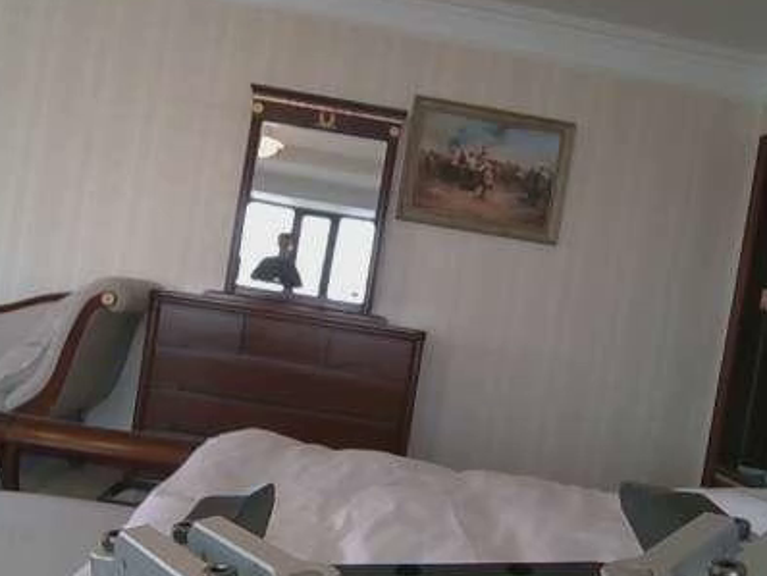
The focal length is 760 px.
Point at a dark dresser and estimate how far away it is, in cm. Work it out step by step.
Pixel: (232, 363)
Endpoints: (142, 357), (413, 394)
Size in pixels = sqrt((413 - 142)^2 + (394 - 357)^2) = 274 px
Real size ≈ 113.9 cm
Depth = focal length * real size / size in pixels = 760 * 113.9 / 274 = 315.9 cm
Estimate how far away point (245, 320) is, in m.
3.172
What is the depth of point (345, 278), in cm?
366.4
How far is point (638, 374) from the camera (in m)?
3.838
